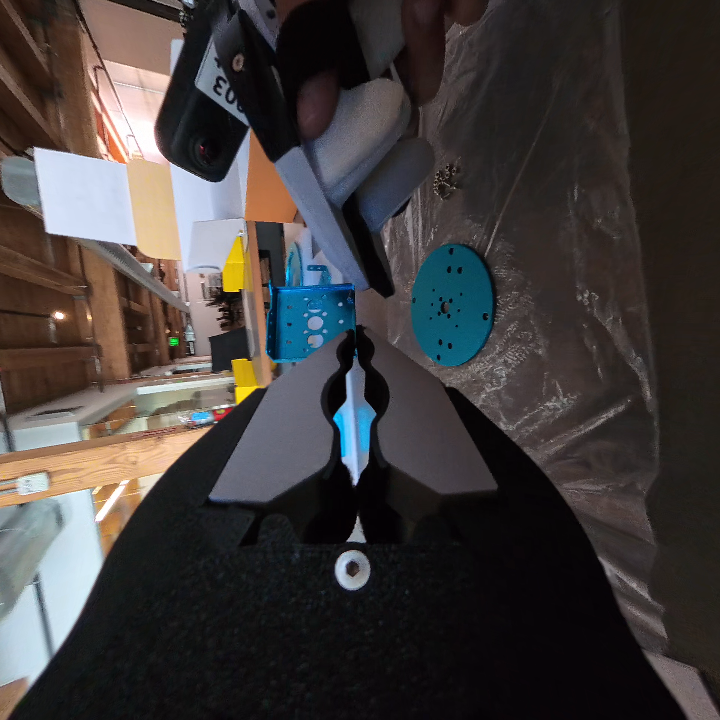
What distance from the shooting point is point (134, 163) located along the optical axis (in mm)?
1050

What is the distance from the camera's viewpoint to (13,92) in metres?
3.835

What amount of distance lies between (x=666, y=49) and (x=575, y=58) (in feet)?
0.111

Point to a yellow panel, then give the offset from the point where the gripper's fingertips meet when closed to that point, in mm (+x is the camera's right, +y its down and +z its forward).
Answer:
[154,210], offset (-741, -526, 937)

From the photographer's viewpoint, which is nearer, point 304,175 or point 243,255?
point 304,175

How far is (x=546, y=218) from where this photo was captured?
0.139 metres

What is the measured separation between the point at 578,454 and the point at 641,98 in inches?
5.39

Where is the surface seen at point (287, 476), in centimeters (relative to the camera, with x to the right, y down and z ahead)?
(-1.6, 2.7, 6.9)

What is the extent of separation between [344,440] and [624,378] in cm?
33.1

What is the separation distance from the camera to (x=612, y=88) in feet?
0.367

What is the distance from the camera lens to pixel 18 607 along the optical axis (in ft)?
9.946

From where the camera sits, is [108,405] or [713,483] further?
[108,405]

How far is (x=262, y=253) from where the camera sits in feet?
4.185

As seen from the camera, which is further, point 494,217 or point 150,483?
point 150,483

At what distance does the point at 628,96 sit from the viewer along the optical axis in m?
0.108

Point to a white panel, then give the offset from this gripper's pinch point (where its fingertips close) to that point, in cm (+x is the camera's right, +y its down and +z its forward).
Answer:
(84, 195), offset (-88.7, -51.6, 81.9)

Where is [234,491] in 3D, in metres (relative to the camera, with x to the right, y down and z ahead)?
(-0.027, 0.029, 0.066)

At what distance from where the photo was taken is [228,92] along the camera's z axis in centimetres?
17.9

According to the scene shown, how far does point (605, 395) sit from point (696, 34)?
0.119m

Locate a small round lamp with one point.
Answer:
(59, 315)
